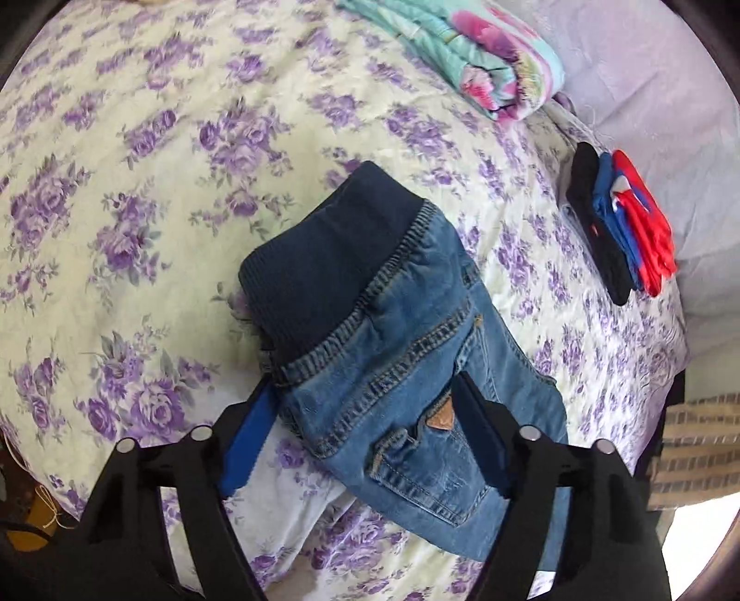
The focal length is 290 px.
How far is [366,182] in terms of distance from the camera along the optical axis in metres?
0.133

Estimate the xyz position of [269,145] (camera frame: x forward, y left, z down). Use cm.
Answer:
(15.6, 6.2, -10.3)

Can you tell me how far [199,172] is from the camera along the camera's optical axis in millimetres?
131

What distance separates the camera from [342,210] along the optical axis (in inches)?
4.94

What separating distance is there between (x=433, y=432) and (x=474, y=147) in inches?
10.40

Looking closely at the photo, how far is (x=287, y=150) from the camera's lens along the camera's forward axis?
16.2cm

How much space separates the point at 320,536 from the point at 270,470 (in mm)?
60

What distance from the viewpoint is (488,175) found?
250 millimetres

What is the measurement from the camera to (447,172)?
0.715 feet

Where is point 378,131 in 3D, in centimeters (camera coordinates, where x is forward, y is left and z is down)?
(19.9, -1.0, -14.0)

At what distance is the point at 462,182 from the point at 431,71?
19.0 cm

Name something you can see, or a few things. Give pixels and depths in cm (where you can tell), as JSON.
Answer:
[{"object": "flowered bedspread", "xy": [139, 194], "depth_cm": 11.0}, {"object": "rolled floral blanket", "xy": [467, 60]}, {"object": "back pocket", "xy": [426, 467], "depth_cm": 13.4}, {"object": "dark ribbed waistband", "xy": [319, 273], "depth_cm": 10.9}]

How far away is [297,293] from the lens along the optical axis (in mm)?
103

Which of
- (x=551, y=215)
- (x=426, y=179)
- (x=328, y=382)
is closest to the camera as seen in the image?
(x=328, y=382)

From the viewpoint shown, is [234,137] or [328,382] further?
[234,137]

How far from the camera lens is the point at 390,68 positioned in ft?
0.752

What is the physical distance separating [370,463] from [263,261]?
0.098m

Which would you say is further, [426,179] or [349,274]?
[426,179]
